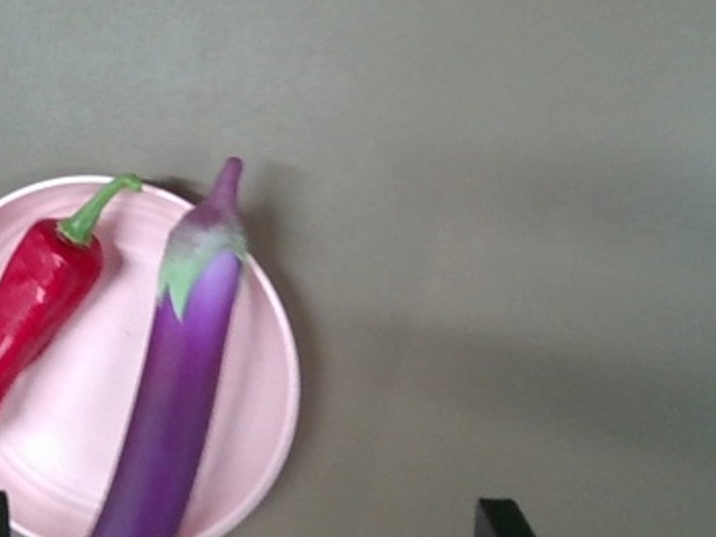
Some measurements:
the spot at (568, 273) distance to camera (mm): 383
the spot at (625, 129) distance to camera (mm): 370
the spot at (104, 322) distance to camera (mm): 396
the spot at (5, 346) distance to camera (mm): 365
